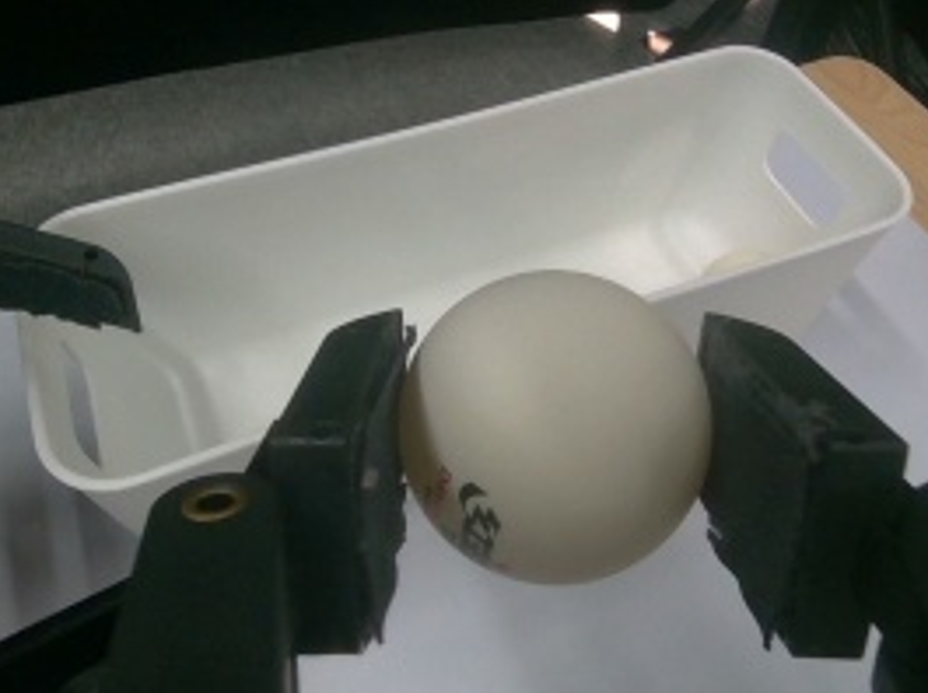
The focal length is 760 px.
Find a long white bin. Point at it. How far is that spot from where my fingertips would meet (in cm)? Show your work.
Where the fingertips would meet: at (535, 379), depth ≈ 11.2 cm
Long white bin: at (681, 180), depth ≈ 34.4 cm
Forward = object depth - fingertip depth = 34.4 - 11.2 = 23.2 cm
Right of the fingertips ≈ 8.4 cm
Down from the fingertips ≈ -7.6 cm
Distance = √(forward² + right² + down²) = √(23.2² + 8.4² + (-7.6)²) = 25.8 cm
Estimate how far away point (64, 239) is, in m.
0.17
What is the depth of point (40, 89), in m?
1.11
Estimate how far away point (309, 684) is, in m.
0.25
